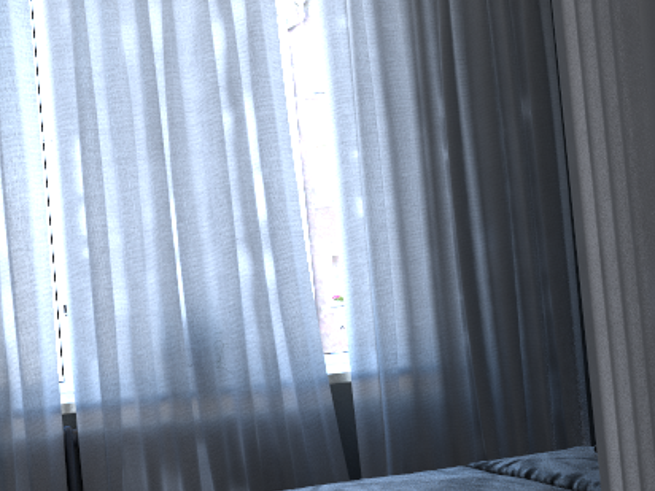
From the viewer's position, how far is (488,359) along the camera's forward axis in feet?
17.5

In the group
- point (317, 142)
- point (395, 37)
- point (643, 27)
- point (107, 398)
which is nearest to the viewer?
point (643, 27)

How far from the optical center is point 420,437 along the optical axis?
208 inches

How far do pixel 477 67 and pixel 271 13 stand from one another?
82 cm

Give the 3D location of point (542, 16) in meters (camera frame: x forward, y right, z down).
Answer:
(5.50, 0.85, -0.90)

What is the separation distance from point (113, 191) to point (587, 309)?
3.63m

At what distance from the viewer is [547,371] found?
5375 mm

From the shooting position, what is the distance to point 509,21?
5414 millimetres

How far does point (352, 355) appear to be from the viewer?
5.25 m

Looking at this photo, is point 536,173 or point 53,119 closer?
point 53,119

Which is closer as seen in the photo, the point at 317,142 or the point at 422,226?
the point at 422,226

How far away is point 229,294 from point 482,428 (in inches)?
43.0

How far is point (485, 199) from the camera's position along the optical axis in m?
5.40

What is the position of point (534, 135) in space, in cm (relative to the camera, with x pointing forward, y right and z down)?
(542, 80, -42)

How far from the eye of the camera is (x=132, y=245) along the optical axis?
5.02 metres

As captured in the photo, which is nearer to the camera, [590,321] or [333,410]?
[590,321]

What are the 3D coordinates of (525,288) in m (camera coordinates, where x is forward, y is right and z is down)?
(5.41, 0.76, 0.16)

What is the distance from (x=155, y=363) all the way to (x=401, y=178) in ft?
3.74

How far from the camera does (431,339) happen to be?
17.5ft

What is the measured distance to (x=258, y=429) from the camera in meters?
5.10

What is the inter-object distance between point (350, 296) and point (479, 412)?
26.1 inches

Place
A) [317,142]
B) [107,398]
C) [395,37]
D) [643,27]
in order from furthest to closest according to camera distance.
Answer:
[317,142], [395,37], [107,398], [643,27]

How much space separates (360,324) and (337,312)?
1.45 feet
